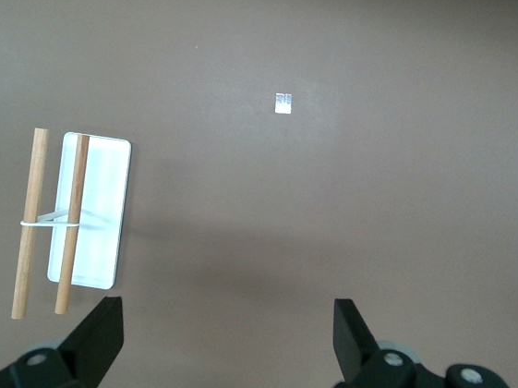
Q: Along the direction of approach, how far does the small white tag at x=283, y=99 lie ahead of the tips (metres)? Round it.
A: 0.41 m
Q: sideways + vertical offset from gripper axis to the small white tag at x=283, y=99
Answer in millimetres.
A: right 58 mm, up 138 mm
